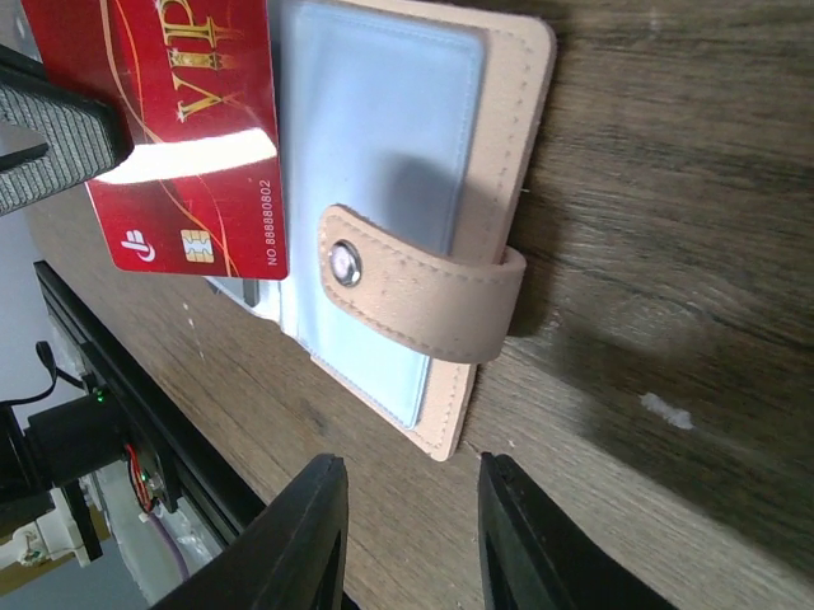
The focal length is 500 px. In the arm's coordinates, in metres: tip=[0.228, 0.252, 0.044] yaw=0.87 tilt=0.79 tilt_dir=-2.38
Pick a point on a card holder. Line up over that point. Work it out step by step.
Card holder: pixel (411, 102)
Going straight down, the gripper lands at: (508, 418)
Gap right in the image ≈ -0.023 m
Gap up in the image ≈ 0.069 m
Image right, in the arm's axes = (cos(yaw), sin(yaw)) = (cos(0.87), sin(0.87)) = (0.645, 0.764)
Image up, in the arm's axes = (-sin(yaw), cos(yaw)) = (-0.764, 0.645)
Move = gap right · image right + gap up · image up = -0.023 · (0.645, 0.764) + 0.069 · (-0.764, 0.645) = (-0.068, 0.027) m
New position = tip + move = (0.228, 0.252) + (-0.068, 0.027) = (0.160, 0.279) m
Length of the move = √((-0.068)² + 0.027²) = 0.073 m
Lined up to begin with (within 0.02 m)? 0.073 ≥ 0.02, so no
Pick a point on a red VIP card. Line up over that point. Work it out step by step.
Red VIP card: pixel (193, 202)
Going straight down, the gripper lands at: (508, 418)
Gap right in the image ≈ -0.088 m
Gap up in the image ≈ 0.044 m
Image right, in the arm's axes = (cos(yaw), sin(yaw)) = (cos(0.87), sin(0.87)) = (0.645, 0.764)
Image up, in the arm's axes = (-sin(yaw), cos(yaw)) = (-0.764, 0.645)
Move = gap right · image right + gap up · image up = -0.088 · (0.645, 0.764) + 0.044 · (-0.764, 0.645) = (-0.090, -0.039) m
New position = tip + move = (0.228, 0.252) + (-0.090, -0.039) = (0.138, 0.213) m
Length of the move = √((-0.090)² + (-0.039)²) = 0.098 m
Lined up to begin with (within 0.02 m)? 0.098 ≥ 0.02, so no
